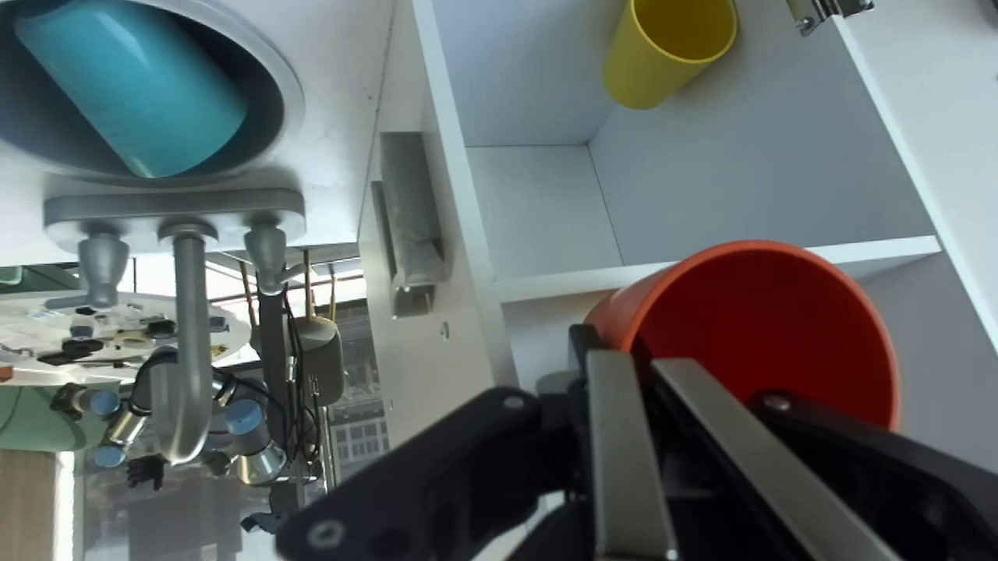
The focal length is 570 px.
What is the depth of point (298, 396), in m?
2.032
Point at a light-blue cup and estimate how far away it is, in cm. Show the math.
Pixel: (153, 94)
Endpoints: (80, 110), (179, 26)
Size in the image = √((179 − 80)² + (110 − 26)²) = 130 px
Real size ≈ 6.5 cm
Distance = focal length × real size ÷ size in the image = 570 × 6.5 ÷ 130 = 28.5 cm
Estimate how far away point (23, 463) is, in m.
3.418
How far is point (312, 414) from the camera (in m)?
2.087
